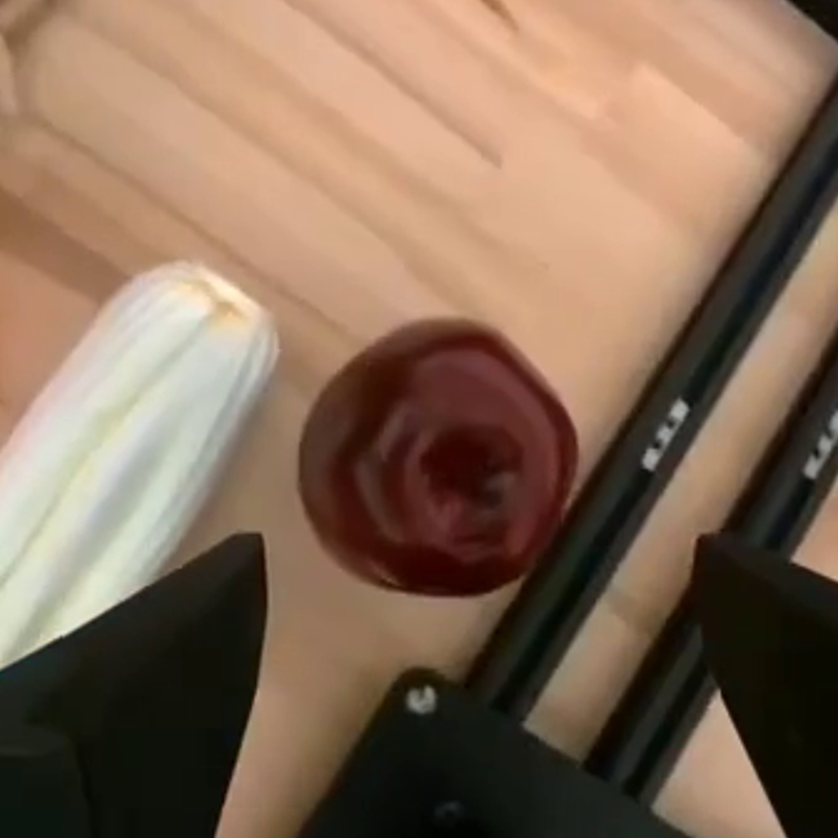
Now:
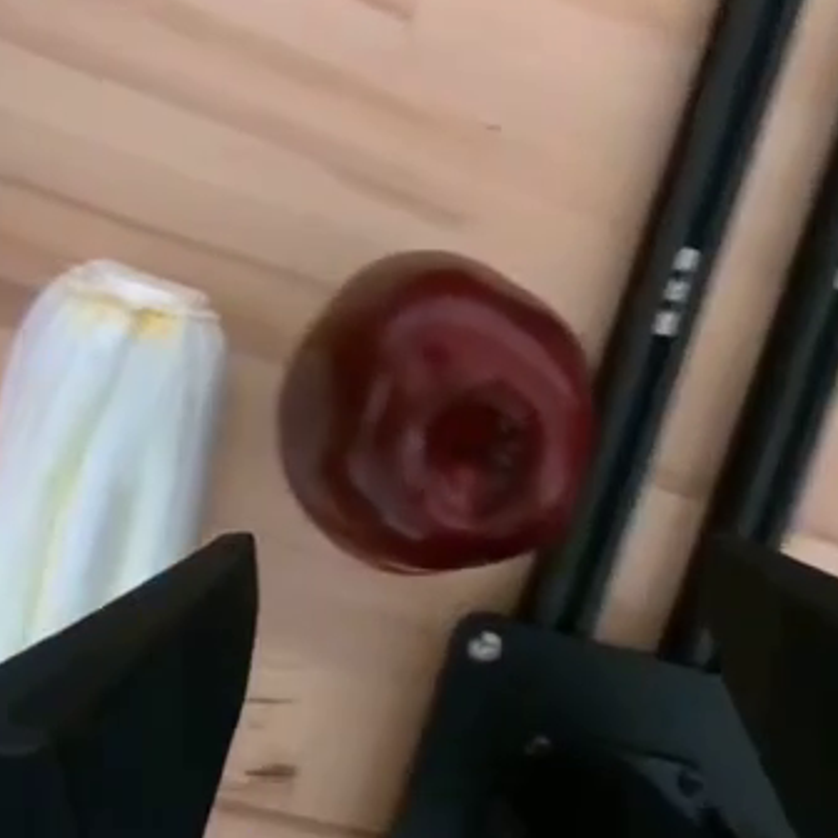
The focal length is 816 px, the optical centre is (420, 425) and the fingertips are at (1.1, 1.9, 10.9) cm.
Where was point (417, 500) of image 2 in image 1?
[407, 513]
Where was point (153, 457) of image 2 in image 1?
[194, 421]
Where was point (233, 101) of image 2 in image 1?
[342, 183]
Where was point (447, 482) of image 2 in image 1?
[436, 506]
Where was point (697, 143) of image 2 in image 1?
[706, 322]
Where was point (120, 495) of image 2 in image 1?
[156, 444]
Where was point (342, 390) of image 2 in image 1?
[367, 407]
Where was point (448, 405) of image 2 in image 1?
[453, 433]
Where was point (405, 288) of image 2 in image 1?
[440, 339]
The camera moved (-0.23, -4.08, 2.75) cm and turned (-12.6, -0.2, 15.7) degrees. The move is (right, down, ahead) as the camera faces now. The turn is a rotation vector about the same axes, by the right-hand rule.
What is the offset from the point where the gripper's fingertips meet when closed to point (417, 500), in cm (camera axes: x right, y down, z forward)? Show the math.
In image 1: (407, 513)
Lens distortion: small
Corrected for the turn = (407, 513) rotated by (12.6, 0.2, -15.7) degrees = (410, 335)
Parallax in y = 335 − 500 = -165 px
Pixels from centre = 335 − 425 = -90 px
Depth = (focal length × move down − pixels from centre × move ahead) ÷ parallax = (816 × (-4.08) − (-90) × 2.75) ÷ (-165) = (-3329.28 − (-247.5)) ÷ (-165) = -3081.78 ÷ (-165) = 18.7 cm
Right of the camera = (x − centre x) × depth ÷ focal length = (417 − 420) × 18.7 ÷ 816 = -0.1 cm
Down from the camera = (y − centre y) × depth ÷ focal length = (500 − 425) × 18.7 ÷ 816 = 1.7 cm
Offset = (right, down, depth) − fingertips = (-0.1, 1.7, 18.7) − (1.1, 1.9, 10.9) = (-1.2, -0.2, 7.8) cm
Between the fingers? no
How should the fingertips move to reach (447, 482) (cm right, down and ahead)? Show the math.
In image 1: (436, 506)
Lens distortion: small
Corrected for the turn = (436, 506) rotated by (12.6, 0.2, -15.7) degrees = (436, 320)
Parallax in y = 320 − 482 = -162 px
Pixels from centre = 320 − 425 = -105 px
Depth = (focal length × move down − pixels from centre × move ahead) ÷ parallax = (816 × (-4.08) − (-105) × 2.75) ÷ (-162) = (-3329.28 − (-288.75)) ÷ (-162) = -3040.53 ÷ (-162) = 18.8 cm
Right of the camera = (x − centre x) × depth ÷ focal length = (447 − 420) × 18.8 ÷ 816 = 0.6 cm
Down from the camera = (y − centre y) × depth ÷ focal length = (482 − 425) × 18.8 ÷ 816 = 1.3 cm
Offset = (right, down, depth) − fingertips = (0.6, 1.3, 18.8) − (1.1, 1.9, 10.9) = (-0.5, -0.6, 7.9) cm
Between the fingers? no
